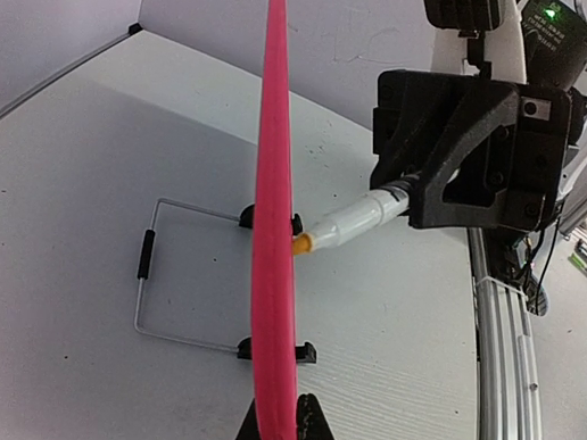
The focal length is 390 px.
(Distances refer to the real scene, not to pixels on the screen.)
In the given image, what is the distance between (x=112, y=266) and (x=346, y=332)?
253 mm

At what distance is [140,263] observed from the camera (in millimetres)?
361

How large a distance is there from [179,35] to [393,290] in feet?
2.09

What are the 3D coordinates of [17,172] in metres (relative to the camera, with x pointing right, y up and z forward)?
(-0.321, 0.054, 0.370)

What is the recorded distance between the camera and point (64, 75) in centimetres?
51.6

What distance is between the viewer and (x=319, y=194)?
1.759 ft

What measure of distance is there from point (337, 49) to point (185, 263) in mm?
486

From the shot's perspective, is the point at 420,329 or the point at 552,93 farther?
the point at 420,329

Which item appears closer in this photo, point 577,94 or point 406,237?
point 577,94

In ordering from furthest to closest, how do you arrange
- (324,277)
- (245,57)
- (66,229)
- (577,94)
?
(245,57)
(324,277)
(66,229)
(577,94)

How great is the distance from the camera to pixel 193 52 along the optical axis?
2.209 ft

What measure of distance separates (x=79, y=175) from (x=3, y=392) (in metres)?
0.26

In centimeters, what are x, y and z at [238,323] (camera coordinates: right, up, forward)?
(-5.4, -10.1, 36.7)

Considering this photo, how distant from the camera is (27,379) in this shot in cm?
25.2

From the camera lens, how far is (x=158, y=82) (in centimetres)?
57.3

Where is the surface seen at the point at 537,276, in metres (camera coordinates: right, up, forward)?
(0.439, -0.104, 0.599)

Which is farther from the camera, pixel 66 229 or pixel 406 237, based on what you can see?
pixel 406 237

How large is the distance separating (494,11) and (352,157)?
494 millimetres

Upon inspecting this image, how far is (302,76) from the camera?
71.0 cm

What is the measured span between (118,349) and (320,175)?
1.212 ft

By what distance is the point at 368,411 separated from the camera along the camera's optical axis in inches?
13.86

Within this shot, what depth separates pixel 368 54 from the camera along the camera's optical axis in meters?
0.65

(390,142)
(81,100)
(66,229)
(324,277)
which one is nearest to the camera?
(390,142)
